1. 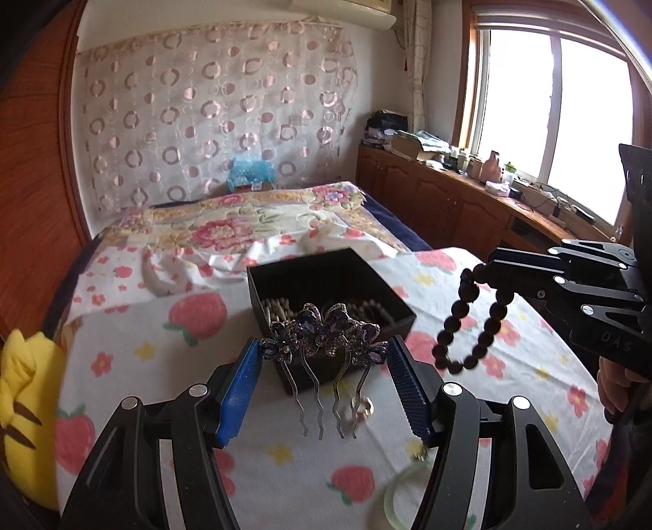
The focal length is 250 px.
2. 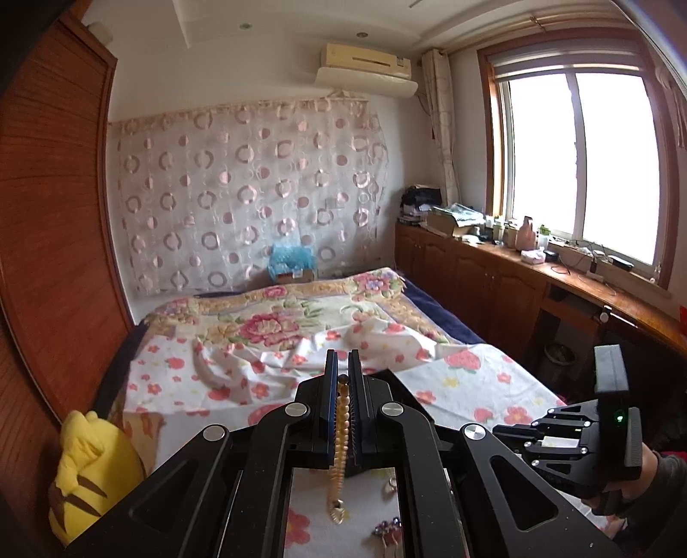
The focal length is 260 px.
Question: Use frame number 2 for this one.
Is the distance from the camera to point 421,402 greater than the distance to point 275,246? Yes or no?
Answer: no

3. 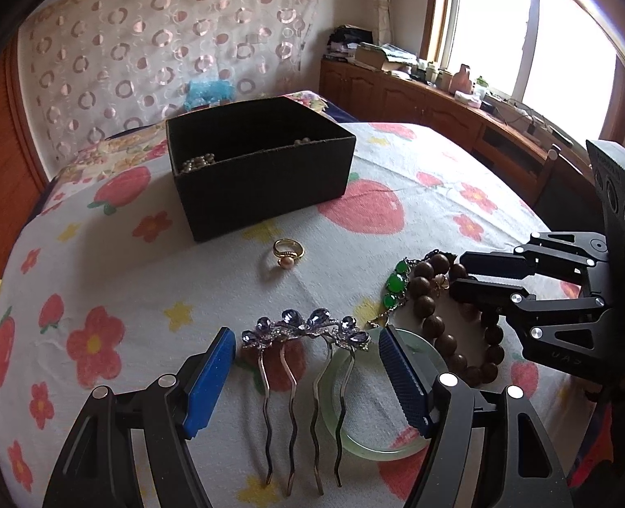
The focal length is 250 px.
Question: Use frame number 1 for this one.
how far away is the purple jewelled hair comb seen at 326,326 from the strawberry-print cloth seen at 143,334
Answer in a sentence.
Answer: Between the strawberry-print cloth seen at 143,334 and the purple jewelled hair comb seen at 326,326, the distance is 24.8 cm.

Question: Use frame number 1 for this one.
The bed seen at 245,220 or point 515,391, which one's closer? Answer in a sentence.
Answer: Weighing point 515,391 against the bed seen at 245,220 for camera distance, the nearer is point 515,391.

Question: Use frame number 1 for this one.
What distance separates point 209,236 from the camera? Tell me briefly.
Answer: The z-distance from the camera to point 209,236 is 96.1 cm.

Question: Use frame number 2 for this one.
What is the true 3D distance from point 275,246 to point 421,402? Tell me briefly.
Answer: The distance of point 275,246 from point 421,402 is about 190.8 cm.

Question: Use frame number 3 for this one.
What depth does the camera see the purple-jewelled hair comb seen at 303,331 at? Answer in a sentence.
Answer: The purple-jewelled hair comb seen at 303,331 sits 11.7 cm from the camera.

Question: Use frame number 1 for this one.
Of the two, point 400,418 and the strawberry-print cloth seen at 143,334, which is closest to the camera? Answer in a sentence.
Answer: Of point 400,418 and the strawberry-print cloth seen at 143,334, nearest the camera position is point 400,418.

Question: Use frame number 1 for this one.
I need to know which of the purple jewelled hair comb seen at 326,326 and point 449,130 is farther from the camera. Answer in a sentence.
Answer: Between the purple jewelled hair comb seen at 326,326 and point 449,130, the object deeper in the scene is point 449,130.

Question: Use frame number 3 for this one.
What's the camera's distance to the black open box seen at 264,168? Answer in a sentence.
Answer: From where the picture was taken, the black open box seen at 264,168 is about 14.9 cm away.

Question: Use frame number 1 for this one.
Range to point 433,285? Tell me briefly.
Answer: In camera coordinates, point 433,285 has a depth of 35.0 cm.

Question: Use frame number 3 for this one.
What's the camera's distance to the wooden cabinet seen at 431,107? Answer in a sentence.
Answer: The distance between the lens and the wooden cabinet seen at 431,107 is 112.9 cm.

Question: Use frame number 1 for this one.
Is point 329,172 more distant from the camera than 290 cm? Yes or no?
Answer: no

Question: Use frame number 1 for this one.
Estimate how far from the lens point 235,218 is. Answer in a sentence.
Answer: The estimated depth of point 235,218 from the camera is 110.3 cm.

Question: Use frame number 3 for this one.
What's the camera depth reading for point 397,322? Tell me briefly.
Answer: Point 397,322 sits 13.8 cm from the camera.

